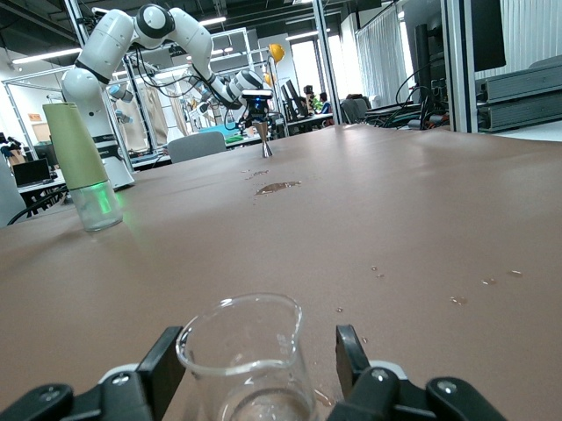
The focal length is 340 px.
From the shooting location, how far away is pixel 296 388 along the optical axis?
0.170 m

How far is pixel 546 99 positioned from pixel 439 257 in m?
0.710

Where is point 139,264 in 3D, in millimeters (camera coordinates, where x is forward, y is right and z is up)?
(407, -173, -63)

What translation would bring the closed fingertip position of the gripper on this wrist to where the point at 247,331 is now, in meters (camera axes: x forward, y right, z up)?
(0.034, -0.010, -0.010)

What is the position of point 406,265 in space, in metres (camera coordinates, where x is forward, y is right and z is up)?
(0.268, 0.097, -0.042)

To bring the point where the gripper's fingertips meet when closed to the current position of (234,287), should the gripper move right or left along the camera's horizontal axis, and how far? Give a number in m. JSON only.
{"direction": "left", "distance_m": 0.031}

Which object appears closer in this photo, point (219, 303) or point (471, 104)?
point (219, 303)

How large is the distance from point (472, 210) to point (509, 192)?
0.214 ft

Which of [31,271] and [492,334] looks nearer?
[492,334]

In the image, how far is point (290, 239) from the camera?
377 millimetres

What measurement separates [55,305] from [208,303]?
180 mm

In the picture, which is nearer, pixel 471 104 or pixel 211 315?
pixel 211 315

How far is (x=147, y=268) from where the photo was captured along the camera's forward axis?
38.5 centimetres

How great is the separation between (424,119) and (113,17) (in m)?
1.024

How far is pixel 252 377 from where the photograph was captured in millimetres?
175

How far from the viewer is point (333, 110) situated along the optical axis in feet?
5.988

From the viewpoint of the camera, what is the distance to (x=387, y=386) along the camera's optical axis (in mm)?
104

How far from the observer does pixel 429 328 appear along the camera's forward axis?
0.193 meters

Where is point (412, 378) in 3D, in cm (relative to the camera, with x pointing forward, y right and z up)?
(16.3, 6.2, -8.1)

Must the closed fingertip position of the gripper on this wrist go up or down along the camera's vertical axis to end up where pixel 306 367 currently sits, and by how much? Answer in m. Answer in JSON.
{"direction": "down", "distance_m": 0.025}

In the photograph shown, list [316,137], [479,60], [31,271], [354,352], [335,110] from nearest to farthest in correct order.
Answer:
1. [354,352]
2. [31,271]
3. [479,60]
4. [316,137]
5. [335,110]

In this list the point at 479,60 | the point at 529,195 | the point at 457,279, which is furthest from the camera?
the point at 479,60

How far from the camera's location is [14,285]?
0.428 metres

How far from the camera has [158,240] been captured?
48.5cm

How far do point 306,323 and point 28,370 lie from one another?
20.1 centimetres

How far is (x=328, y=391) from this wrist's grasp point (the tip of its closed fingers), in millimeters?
44

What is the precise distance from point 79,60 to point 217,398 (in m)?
1.192
